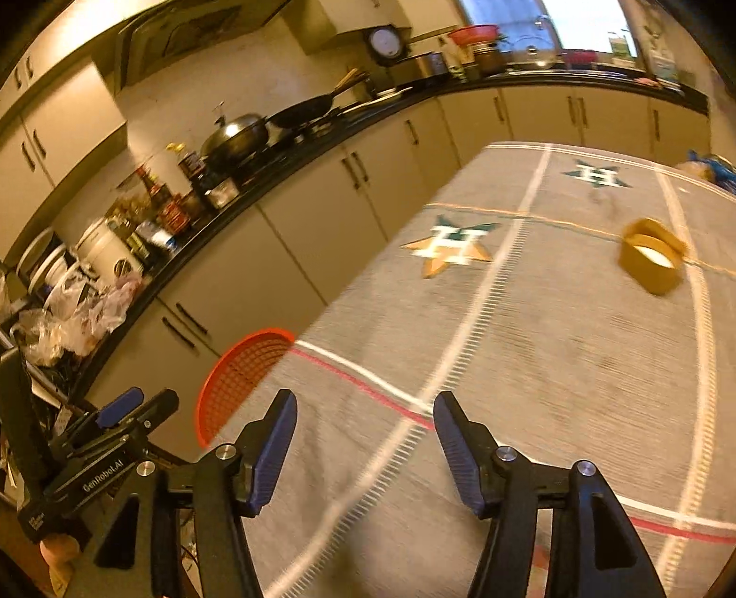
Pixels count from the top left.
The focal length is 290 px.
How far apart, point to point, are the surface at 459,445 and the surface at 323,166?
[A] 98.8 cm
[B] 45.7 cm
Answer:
[A] 98.8 cm
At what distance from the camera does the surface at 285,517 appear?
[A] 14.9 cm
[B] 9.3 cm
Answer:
[A] 14.9 cm
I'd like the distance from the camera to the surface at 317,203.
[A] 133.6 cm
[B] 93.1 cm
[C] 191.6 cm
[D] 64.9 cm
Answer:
[B] 93.1 cm
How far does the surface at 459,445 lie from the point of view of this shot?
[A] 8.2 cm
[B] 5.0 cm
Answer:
[A] 8.2 cm
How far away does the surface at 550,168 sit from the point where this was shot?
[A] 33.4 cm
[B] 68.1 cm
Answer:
[A] 33.4 cm
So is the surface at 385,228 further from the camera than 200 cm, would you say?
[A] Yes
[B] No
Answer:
[B] No
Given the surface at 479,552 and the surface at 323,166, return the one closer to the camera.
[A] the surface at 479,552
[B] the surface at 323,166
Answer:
[A] the surface at 479,552
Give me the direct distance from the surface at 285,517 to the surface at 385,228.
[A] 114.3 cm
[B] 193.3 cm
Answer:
[A] 114.3 cm
